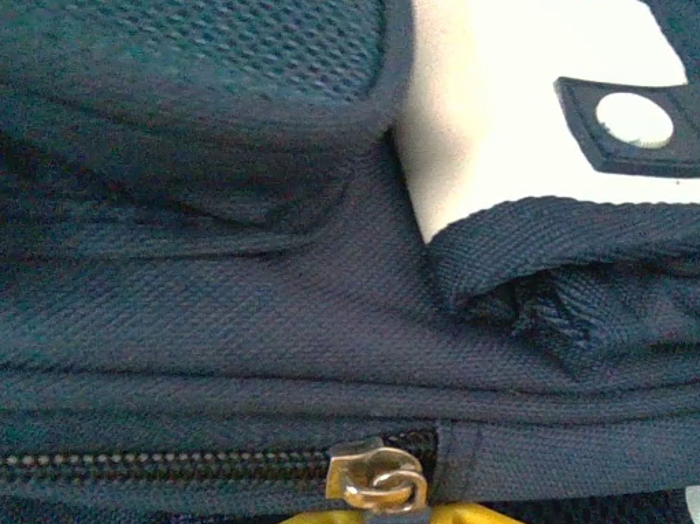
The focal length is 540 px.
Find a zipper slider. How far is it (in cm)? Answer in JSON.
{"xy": [377, 475], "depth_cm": 7.6}
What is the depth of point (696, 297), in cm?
8.1
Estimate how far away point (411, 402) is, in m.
0.077
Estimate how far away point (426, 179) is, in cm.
8.4
